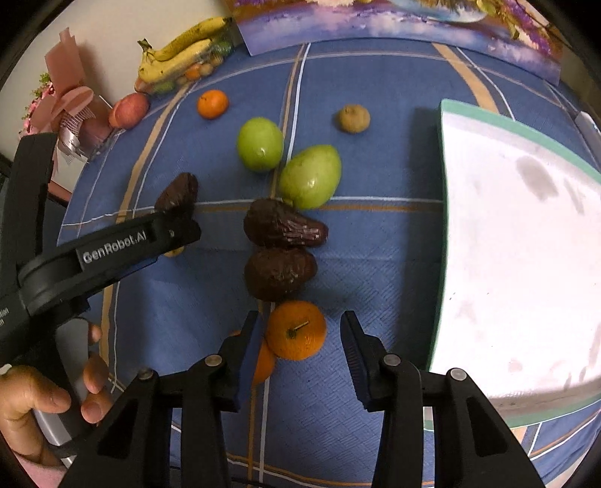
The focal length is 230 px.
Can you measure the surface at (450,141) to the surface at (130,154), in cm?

Roughly 43.9 cm in a straight line.

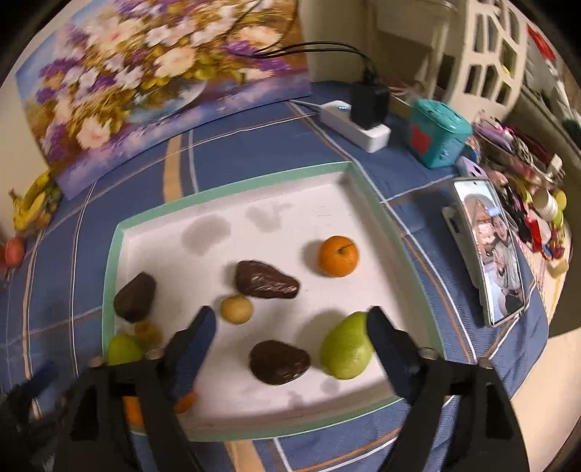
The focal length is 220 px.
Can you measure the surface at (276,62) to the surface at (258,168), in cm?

Roughly 24.9 cm in a straight line.

